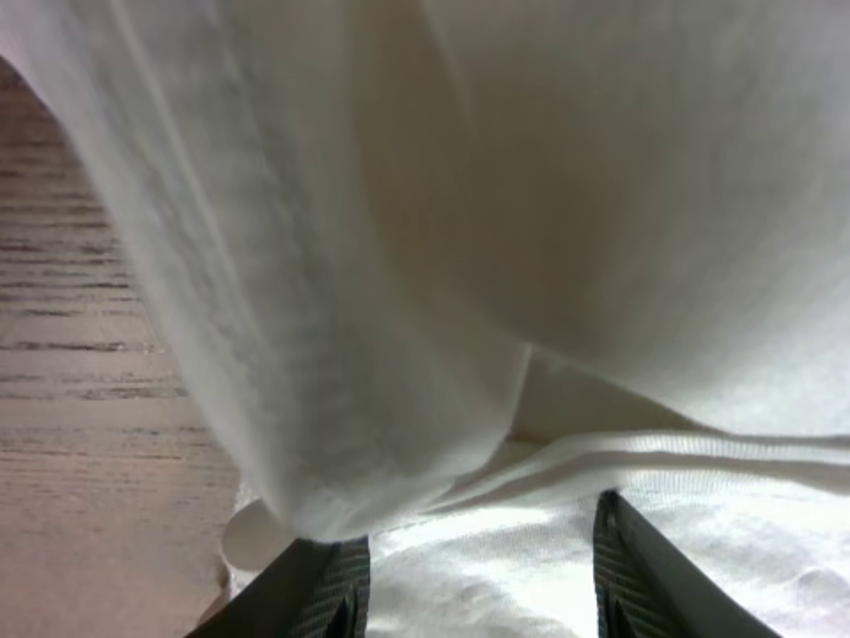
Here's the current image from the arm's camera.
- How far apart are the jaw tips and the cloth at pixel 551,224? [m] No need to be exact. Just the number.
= 0.05
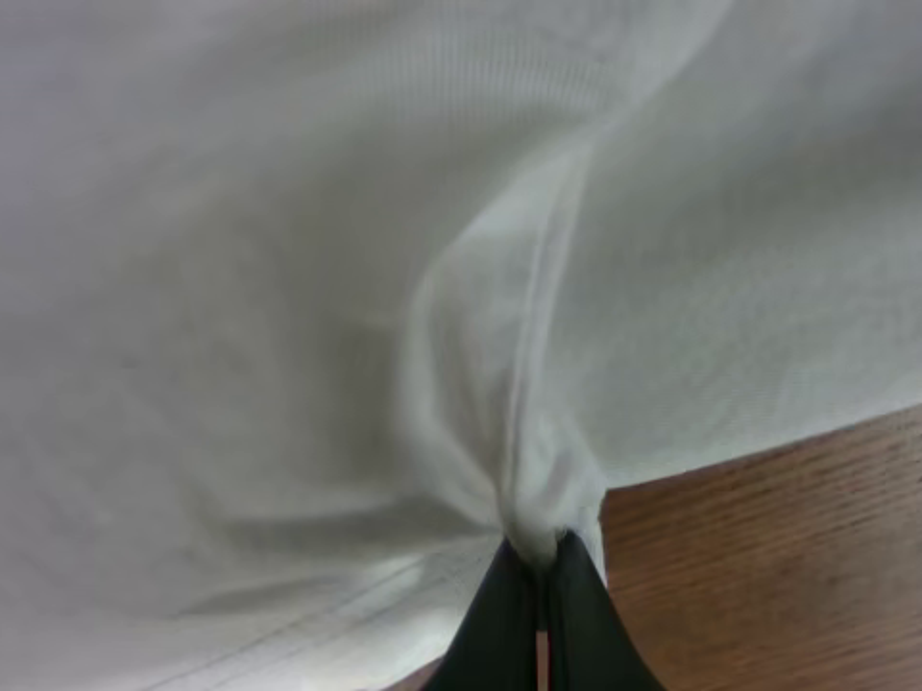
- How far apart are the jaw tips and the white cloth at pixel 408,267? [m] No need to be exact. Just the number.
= 0.05
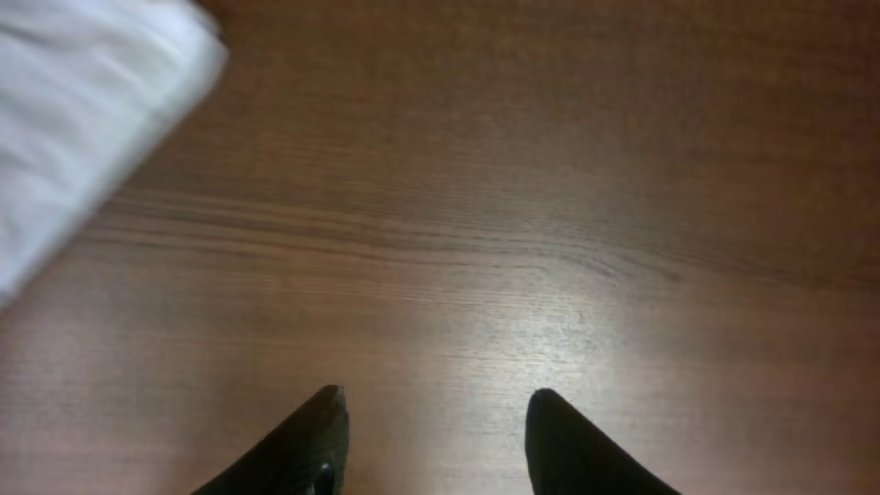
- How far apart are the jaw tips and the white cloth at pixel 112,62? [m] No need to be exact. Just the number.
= 0.26
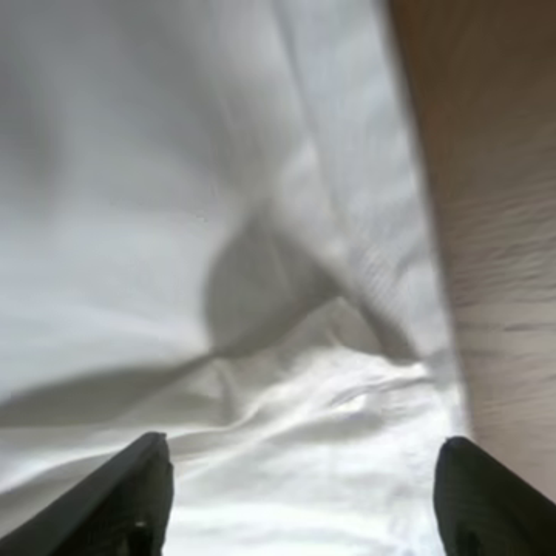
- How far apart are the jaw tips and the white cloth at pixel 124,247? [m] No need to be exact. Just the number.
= 0.08
